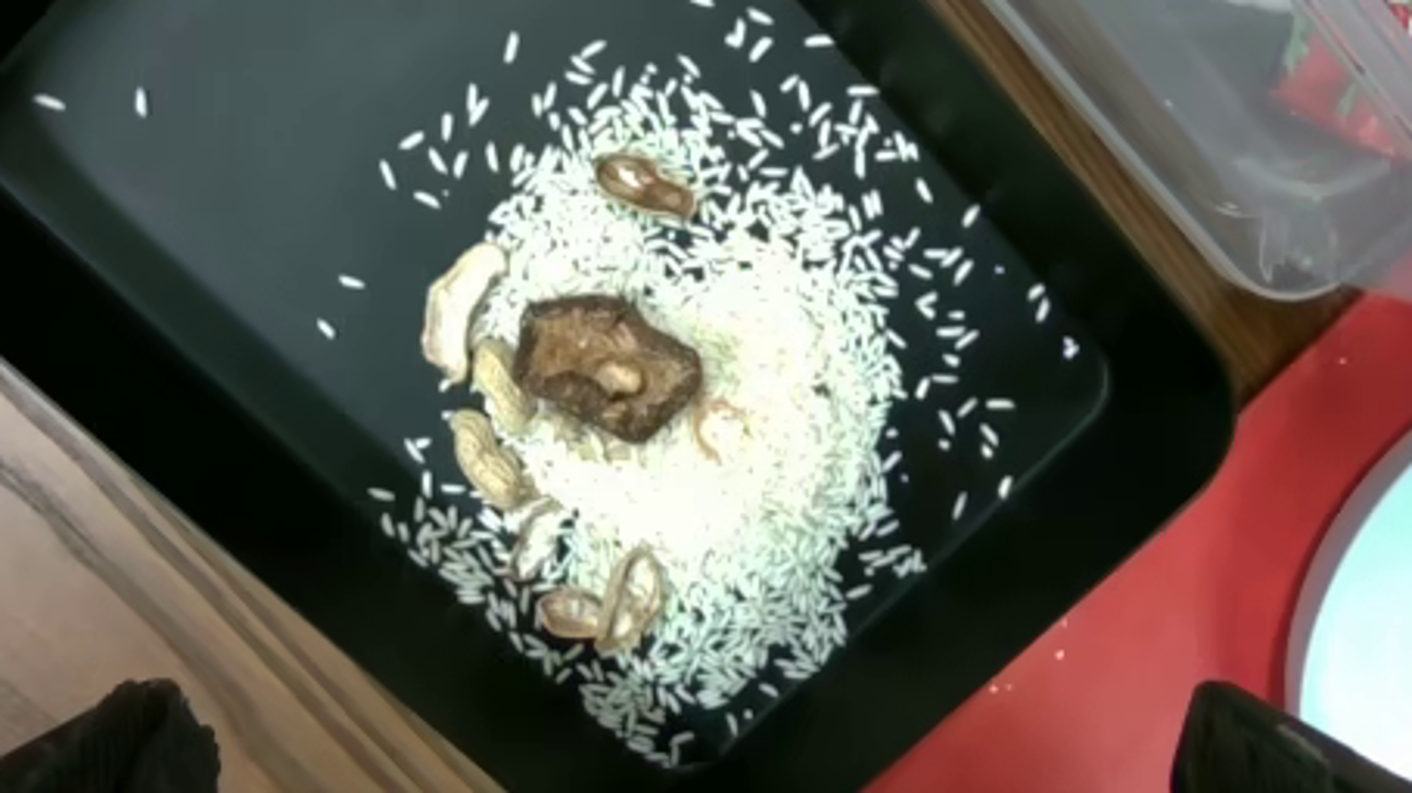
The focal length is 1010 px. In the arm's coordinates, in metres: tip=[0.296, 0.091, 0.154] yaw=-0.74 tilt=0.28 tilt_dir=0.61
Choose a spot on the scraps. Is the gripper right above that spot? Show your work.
Scraps: at (604, 362)
Going straight down, the gripper lands at: (654, 421)
Offset right in the image: about -0.011 m
Offset up in the image: about 0.012 m
Image right, in the arm's axes = (cos(yaw), sin(yaw)) = (cos(-0.74), sin(-0.74)) = (0.738, -0.674)
Image up, in the arm's axes = (-sin(yaw), cos(yaw)) = (0.674, 0.738)
Move = offset right * image right + offset up * image up = -0.011 * (0.738, -0.674) + 0.012 * (0.674, 0.738) = (0.000, 0.016) m
New position = tip + move = (0.296, 0.091) + (0.000, 0.016) = (0.296, 0.107) m
Distance to move = sqrt(0.000^2 + 0.016^2) = 0.016 m
Lined up (within 0.02 m)? 0.016 < 0.02, so yes
